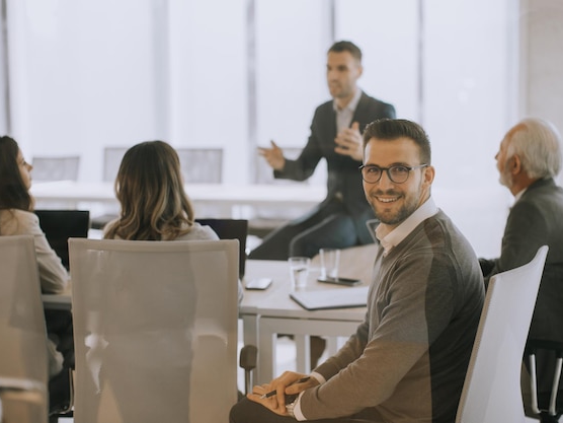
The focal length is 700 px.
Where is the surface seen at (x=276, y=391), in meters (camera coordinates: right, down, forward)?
(-0.01, 0.40, 1.56)

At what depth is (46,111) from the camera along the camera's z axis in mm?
2594

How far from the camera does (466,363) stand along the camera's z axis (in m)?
1.42

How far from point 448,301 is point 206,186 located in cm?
304

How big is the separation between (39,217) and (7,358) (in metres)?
0.51

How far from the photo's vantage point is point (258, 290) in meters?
2.06

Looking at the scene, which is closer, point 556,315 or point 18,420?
point 18,420

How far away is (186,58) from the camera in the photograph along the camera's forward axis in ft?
17.5

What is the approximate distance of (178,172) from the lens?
1.90 m

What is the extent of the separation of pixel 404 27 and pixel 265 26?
1347 millimetres

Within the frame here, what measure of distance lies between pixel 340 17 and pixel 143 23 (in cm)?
190

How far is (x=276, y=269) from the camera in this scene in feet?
7.66

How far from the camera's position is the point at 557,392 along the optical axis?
5.78 ft

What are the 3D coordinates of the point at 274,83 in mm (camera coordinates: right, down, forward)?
(-56, -1090, 5976)

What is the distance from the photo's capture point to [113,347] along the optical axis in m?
1.63

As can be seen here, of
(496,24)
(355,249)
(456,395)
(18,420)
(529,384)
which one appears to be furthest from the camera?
(496,24)

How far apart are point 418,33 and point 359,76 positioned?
2.52 metres

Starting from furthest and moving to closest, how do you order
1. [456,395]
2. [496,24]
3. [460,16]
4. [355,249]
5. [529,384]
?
[460,16] > [496,24] > [355,249] > [529,384] > [456,395]

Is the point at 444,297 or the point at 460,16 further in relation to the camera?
the point at 460,16

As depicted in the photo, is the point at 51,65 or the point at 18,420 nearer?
the point at 18,420

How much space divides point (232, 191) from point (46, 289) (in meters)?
2.29

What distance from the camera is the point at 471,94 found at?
5.04 meters

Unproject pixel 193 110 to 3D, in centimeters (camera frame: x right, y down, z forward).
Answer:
(-70, -81, 561)
